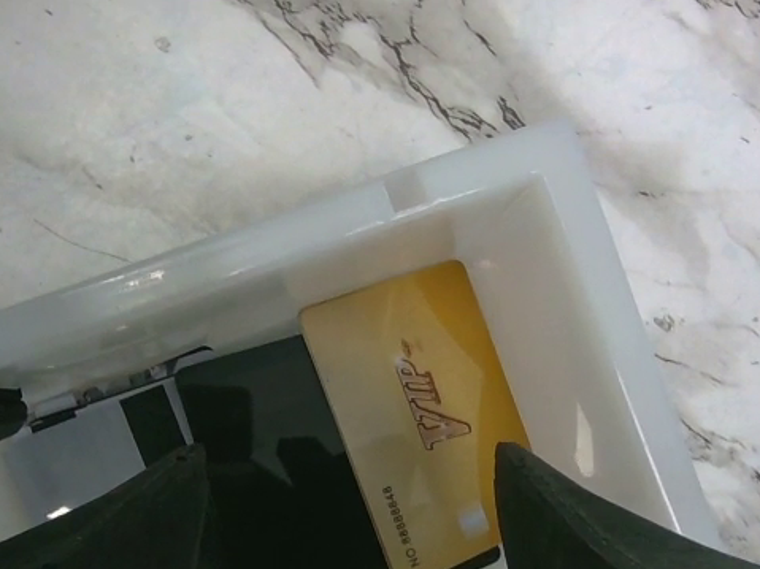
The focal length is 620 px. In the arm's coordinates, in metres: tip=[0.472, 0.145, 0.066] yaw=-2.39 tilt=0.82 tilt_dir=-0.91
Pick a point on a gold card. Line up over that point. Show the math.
Gold card: pixel (408, 368)
Going straight down, the gripper lands at: (340, 437)
Gap right in the image ≈ 0.020 m
Gap up in the image ≈ 0.018 m
Image right, in the arm's axes = (cos(yaw), sin(yaw)) = (cos(-2.39), sin(-2.39)) = (-0.731, -0.683)
Image up, in the arm's axes = (-sin(yaw), cos(yaw)) = (0.683, -0.731)
Move = gap right × image right + gap up × image up = 0.020 × (-0.731, -0.683) + 0.018 × (0.683, -0.731) = (-0.002, -0.027) m
New position = tip + move = (0.472, 0.145) + (-0.002, -0.027) = (0.470, 0.118) m
Distance to move = √((-0.002)² + (-0.027)²) = 0.027 m
Already lined up (within 0.02 m)? 0.027 ≥ 0.02, so no
